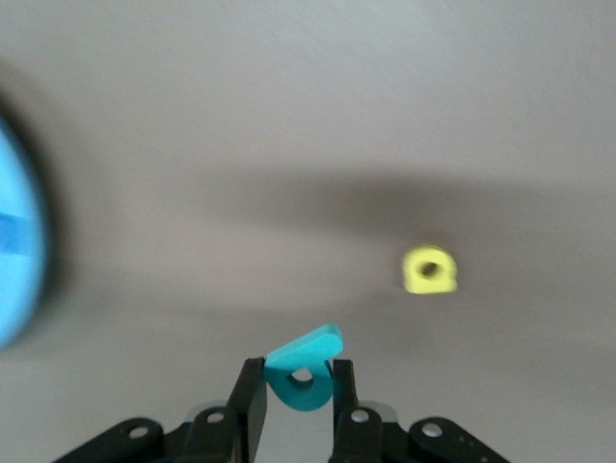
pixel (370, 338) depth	24 cm
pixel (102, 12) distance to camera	21 cm
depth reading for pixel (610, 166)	20 cm
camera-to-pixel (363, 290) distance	24 cm
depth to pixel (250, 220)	23 cm
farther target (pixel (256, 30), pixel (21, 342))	pixel (21, 342)
